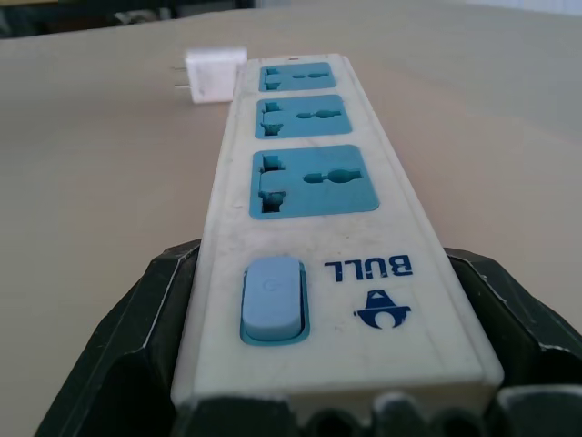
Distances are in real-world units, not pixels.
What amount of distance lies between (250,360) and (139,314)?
2.1 centimetres

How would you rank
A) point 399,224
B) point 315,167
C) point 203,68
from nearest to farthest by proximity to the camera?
point 399,224, point 315,167, point 203,68

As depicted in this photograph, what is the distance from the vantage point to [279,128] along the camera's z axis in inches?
4.96

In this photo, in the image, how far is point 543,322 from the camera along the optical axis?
0.060 meters

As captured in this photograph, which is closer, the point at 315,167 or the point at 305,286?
the point at 305,286

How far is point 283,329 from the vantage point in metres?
0.062

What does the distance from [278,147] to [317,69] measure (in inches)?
2.82

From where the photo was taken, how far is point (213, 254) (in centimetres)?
7.8

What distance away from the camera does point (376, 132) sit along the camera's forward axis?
11.6 cm

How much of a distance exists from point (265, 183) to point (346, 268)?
37 mm

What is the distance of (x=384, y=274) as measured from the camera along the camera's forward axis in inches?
2.77

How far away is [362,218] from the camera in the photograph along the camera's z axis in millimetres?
83

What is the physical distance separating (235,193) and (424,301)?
54 millimetres

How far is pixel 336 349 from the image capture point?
61mm

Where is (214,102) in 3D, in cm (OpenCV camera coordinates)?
(-5.7, -9.1, 28.1)

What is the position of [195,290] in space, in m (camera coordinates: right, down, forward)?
(-0.018, 0.015, 0.072)

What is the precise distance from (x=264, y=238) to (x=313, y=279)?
0.016m

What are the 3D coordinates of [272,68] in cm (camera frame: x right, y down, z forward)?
(-0.7, -7.1, 16.9)

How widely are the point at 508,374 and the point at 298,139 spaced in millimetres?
83

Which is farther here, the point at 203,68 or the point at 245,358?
the point at 203,68

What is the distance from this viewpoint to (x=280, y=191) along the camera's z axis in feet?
0.310

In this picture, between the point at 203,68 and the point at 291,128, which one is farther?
the point at 203,68

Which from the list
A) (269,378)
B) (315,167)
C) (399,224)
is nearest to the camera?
(269,378)
